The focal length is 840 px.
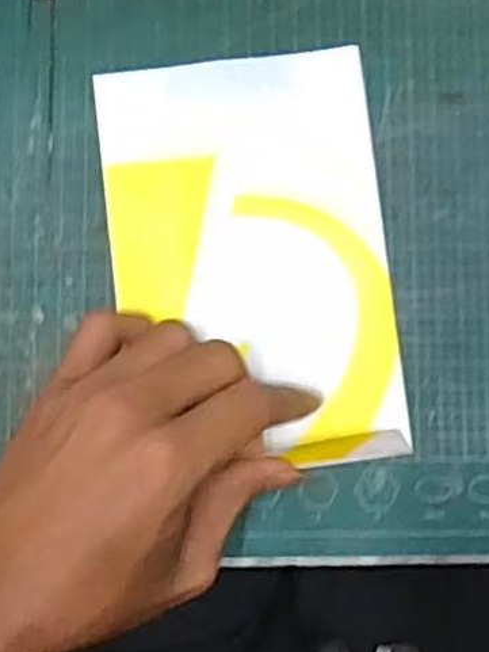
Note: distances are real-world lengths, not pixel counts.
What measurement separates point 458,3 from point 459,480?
0.211 m

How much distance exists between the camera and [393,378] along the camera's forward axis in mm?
353

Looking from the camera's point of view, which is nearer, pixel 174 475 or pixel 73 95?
pixel 174 475

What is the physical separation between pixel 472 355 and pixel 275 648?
19.7 cm

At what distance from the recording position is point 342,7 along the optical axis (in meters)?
0.369

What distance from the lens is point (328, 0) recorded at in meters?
0.370

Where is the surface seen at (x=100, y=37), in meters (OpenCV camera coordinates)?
(-0.063, -0.127, 0.366)

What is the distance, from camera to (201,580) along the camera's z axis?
30.4 cm

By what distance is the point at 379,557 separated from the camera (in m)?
0.354

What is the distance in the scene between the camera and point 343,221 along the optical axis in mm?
358

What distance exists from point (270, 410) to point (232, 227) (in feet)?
0.312

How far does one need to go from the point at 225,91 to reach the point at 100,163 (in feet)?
0.206

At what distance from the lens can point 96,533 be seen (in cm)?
27.1

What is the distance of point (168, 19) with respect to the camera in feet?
1.203

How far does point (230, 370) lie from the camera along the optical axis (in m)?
0.309

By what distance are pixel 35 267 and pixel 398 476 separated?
0.178m

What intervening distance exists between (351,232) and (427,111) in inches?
2.56

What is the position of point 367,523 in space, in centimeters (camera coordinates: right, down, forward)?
(5.2, 8.3, 35.2)

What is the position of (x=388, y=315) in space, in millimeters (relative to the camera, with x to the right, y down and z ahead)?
(61, -5, 355)

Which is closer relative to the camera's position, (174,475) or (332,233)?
(174,475)
